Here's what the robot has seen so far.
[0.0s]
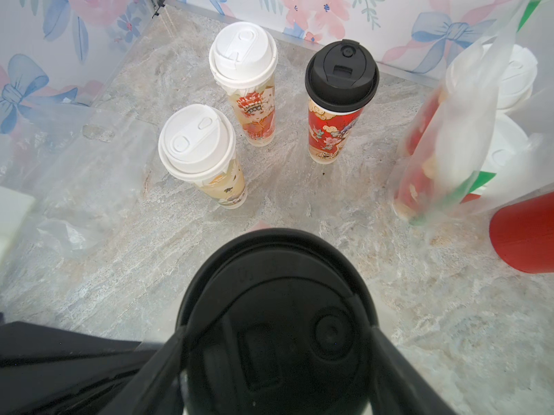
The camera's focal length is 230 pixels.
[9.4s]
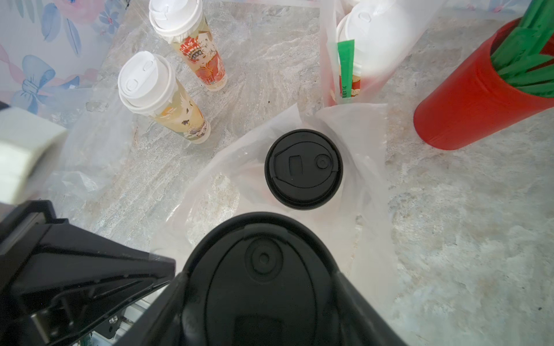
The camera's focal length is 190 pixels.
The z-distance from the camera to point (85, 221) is 0.45 m.
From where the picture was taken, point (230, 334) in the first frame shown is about 0.09 m away.
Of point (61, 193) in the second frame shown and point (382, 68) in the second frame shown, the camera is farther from point (61, 193) in the second frame shown.
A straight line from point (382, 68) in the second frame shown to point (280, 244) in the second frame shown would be 0.23 m long.
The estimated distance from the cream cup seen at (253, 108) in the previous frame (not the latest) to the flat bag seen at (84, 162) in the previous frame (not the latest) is 0.38 m.
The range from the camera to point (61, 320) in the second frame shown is 0.12 m.
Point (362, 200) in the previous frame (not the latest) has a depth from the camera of 0.42 m.
